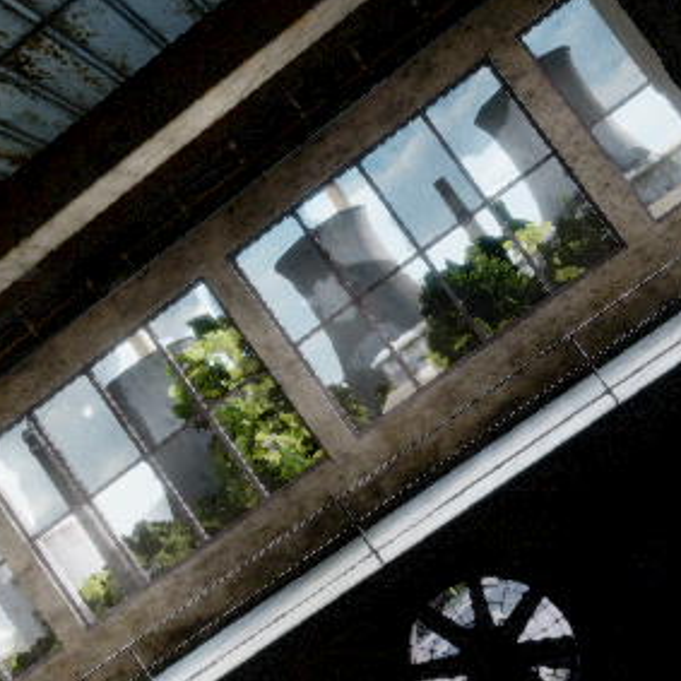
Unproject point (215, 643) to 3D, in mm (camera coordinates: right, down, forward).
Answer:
(-1362, 3386, 8629)

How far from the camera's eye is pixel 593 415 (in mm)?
6170

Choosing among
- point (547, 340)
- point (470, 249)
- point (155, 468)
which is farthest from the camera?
point (470, 249)

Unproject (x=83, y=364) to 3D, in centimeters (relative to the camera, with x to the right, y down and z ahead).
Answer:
(-305, 30, 950)

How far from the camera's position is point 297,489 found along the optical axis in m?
9.00

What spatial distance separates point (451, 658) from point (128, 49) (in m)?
7.45

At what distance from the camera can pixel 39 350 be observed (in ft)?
31.4

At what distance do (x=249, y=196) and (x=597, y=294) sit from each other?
412 centimetres

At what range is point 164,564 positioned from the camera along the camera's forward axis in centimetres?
7061

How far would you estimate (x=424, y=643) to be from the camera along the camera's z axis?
1924 cm

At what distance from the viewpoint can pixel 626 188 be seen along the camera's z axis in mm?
8219

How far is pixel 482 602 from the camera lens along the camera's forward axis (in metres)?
8.50

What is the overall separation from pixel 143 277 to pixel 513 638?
19.6ft

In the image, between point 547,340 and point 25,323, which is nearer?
point 547,340

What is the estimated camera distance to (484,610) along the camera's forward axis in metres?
8.56

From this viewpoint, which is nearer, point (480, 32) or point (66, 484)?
point (480, 32)

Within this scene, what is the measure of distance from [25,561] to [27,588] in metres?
0.33

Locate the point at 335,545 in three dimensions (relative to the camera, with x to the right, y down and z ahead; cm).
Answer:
(-3, 239, 892)

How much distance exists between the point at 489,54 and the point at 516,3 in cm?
61

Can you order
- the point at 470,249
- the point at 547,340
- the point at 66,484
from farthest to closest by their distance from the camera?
the point at 470,249, the point at 66,484, the point at 547,340

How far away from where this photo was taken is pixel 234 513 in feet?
86.6

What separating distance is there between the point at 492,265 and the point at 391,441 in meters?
14.8
